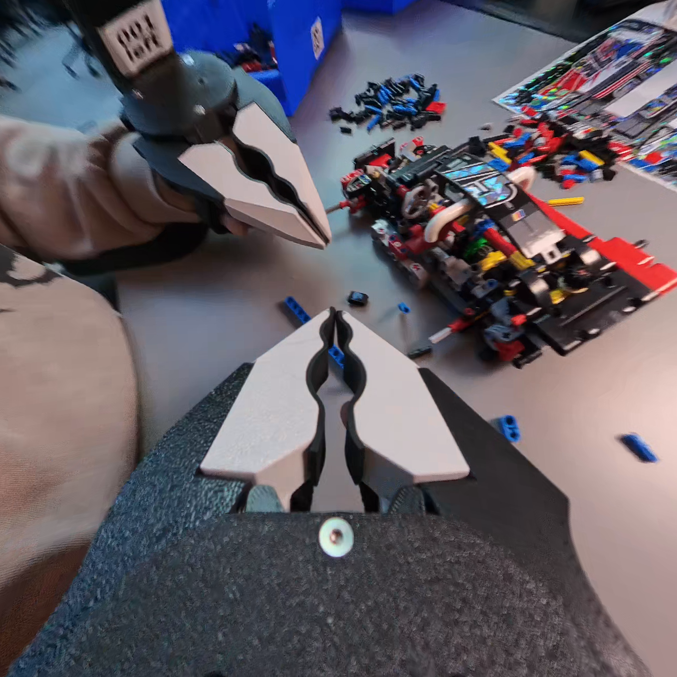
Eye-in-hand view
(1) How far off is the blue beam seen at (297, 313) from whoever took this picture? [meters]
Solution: The blue beam seen at (297, 313) sits about 0.228 m away.
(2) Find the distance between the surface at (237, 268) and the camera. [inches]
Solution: Looks like 10.8 in.
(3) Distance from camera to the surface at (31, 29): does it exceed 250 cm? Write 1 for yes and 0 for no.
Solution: 1
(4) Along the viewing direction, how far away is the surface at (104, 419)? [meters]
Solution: 0.196 m.
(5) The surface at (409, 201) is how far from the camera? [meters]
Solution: That's 0.193 m.
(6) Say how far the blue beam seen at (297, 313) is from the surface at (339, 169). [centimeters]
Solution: Somewhere around 18.6 cm.
